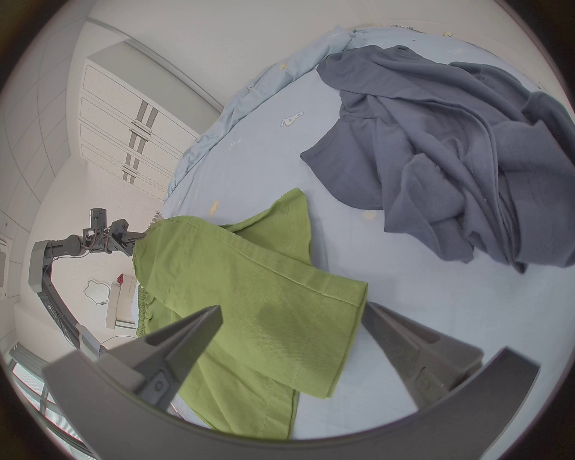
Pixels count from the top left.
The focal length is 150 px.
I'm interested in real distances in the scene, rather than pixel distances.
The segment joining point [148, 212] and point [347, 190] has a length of 298 cm.
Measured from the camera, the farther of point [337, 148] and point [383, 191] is point [337, 148].
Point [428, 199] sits 7 cm from the camera.
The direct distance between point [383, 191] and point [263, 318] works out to 12 cm.
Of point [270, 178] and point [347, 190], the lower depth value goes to point [347, 190].
